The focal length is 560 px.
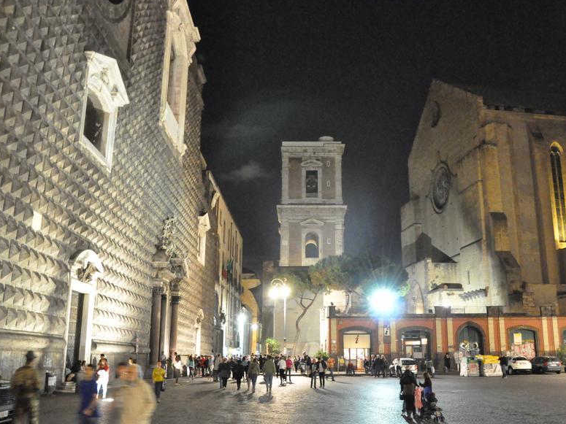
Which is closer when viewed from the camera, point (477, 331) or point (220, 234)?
point (477, 331)

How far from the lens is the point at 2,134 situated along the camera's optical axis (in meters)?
11.4

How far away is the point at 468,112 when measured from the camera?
49.1 m

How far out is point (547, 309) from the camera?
39.6m

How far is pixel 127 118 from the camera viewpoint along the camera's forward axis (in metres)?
19.6

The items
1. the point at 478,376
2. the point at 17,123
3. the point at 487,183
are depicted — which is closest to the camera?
the point at 17,123

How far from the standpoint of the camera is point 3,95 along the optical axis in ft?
37.6

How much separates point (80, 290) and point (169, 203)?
1079 centimetres

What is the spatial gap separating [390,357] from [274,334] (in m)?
16.4

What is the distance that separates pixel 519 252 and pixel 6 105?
137ft

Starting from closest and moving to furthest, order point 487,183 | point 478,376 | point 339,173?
point 478,376
point 487,183
point 339,173

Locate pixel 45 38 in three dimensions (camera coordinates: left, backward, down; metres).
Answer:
(5.48, -13.29, -4.03)

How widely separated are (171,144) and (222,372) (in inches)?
424

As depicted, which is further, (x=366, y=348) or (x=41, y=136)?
(x=366, y=348)

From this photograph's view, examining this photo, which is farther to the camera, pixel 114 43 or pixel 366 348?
pixel 366 348

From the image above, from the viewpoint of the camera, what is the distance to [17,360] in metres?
11.9

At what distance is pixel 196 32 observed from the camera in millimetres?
30483

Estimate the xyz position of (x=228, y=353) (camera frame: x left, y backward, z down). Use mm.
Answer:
(4607, -48620, 12178)

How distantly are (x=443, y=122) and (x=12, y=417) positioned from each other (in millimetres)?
51448

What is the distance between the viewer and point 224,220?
49228 mm

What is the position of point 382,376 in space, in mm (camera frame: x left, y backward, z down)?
(-5822, -32531, 9619)

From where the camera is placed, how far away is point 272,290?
173ft

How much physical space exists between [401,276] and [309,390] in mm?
34257
